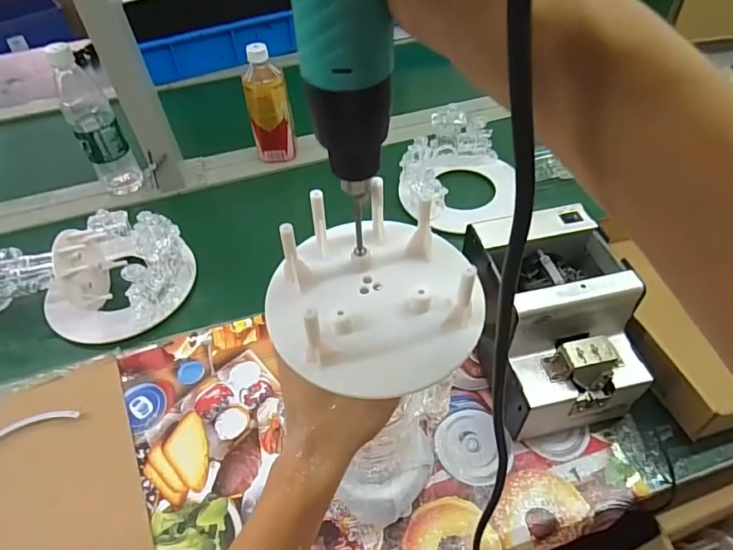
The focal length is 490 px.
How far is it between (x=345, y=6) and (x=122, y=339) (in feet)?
1.852

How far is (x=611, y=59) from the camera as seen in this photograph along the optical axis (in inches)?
4.66

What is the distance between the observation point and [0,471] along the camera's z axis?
1.614ft

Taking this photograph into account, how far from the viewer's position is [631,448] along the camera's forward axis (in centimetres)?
48.1

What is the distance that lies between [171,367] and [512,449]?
390mm

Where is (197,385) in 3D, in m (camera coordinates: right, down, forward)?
(-0.192, 0.126, 0.558)

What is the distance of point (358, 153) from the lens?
197 mm

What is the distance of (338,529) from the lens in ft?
1.474

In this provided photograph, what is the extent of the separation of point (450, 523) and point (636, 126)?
415 mm

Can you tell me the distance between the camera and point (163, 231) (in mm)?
619

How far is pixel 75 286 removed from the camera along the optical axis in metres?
0.602

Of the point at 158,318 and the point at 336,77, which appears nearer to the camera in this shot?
the point at 336,77

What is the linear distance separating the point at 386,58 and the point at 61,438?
0.540 metres

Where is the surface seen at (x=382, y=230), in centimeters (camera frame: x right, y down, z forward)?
(0.9, -2.4, 26.7)

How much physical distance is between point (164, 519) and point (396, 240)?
1.245ft

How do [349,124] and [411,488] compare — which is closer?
[349,124]

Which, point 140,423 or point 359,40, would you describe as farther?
point 140,423

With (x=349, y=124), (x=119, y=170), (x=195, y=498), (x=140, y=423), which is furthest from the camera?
(x=119, y=170)

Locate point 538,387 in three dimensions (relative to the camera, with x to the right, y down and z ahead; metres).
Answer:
(0.159, 0.105, 0.454)

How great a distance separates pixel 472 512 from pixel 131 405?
37.8cm

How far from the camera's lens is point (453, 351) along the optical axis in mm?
223

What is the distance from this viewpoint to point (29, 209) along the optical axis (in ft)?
2.642

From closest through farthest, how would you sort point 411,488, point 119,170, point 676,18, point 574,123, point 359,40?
1. point 574,123
2. point 359,40
3. point 411,488
4. point 119,170
5. point 676,18
